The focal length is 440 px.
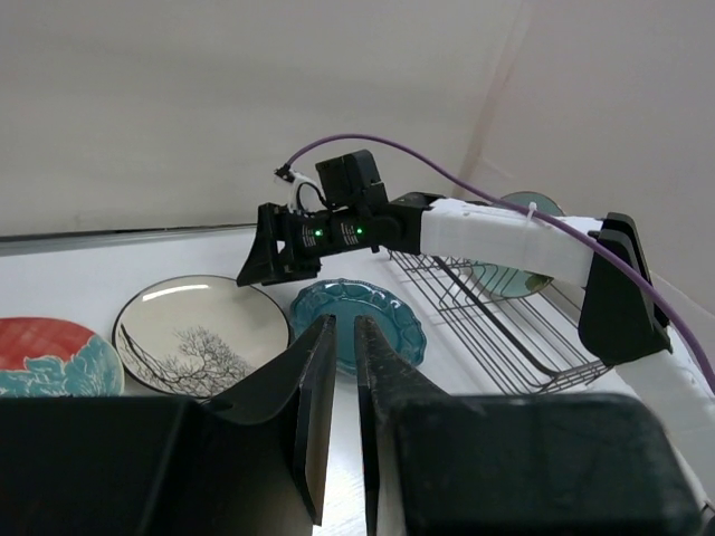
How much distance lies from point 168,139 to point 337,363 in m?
0.418

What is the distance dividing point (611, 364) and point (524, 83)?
68.6cm

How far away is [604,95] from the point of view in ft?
2.544

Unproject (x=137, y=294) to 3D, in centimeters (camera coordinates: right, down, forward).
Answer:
(-30.0, 2.7, 58.5)

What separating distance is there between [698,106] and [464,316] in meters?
0.485

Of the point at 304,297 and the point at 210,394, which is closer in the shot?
the point at 210,394

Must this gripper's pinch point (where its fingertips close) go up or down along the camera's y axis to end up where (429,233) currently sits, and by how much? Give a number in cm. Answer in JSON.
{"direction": "up", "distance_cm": 6.1}

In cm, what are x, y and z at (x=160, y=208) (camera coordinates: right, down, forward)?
(-32.8, -10.8, 71.2)

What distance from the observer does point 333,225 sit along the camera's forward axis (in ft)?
1.818

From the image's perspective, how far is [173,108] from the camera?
627mm

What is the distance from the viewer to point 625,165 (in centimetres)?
77.0

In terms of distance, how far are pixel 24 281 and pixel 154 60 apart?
0.337 m

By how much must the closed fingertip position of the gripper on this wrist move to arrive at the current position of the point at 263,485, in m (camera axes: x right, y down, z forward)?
(-0.007, 0.012, -0.091)

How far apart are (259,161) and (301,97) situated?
128 mm

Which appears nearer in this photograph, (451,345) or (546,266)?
(546,266)

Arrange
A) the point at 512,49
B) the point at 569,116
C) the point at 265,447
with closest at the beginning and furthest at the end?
the point at 265,447
the point at 569,116
the point at 512,49

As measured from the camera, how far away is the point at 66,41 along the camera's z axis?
517 millimetres

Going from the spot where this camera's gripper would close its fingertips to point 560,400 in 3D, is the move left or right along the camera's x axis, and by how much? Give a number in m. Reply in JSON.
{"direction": "right", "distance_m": 0.021}

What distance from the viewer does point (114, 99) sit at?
581mm

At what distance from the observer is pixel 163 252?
680 millimetres

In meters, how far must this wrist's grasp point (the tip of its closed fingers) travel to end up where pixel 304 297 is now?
0.513

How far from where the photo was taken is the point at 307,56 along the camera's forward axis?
683 millimetres

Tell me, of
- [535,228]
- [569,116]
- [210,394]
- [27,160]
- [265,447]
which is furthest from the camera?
[569,116]

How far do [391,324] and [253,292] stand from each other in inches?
8.54

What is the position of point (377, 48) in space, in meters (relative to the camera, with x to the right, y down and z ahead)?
(0.028, -0.383, 0.736)

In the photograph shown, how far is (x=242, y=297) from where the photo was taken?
0.640 meters

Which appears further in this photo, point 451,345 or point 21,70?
point 451,345
